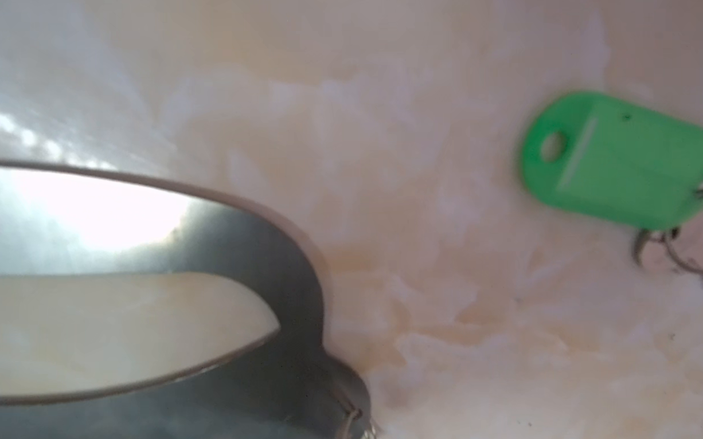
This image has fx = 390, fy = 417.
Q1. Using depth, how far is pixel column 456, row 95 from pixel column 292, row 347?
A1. The distance from pixel column 456, row 95 to pixel column 292, row 347 is 0.061 metres.

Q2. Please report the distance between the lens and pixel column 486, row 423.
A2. Seen from the camera, pixel column 486, row 423 lies at a depth of 0.114 metres.

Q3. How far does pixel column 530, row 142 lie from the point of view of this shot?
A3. The range from the camera to pixel column 530, row 142 is 0.078 metres.

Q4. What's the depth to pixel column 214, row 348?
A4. The depth at pixel column 214, row 348 is 0.086 metres.

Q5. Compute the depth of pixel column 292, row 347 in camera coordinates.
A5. The depth at pixel column 292, row 347 is 0.088 metres.

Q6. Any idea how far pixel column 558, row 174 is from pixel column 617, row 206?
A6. Between pixel column 558, row 174 and pixel column 617, row 206, the distance is 0.017 metres.

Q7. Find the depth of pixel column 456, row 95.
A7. Pixel column 456, row 95 appears at a camera distance of 0.073 metres.

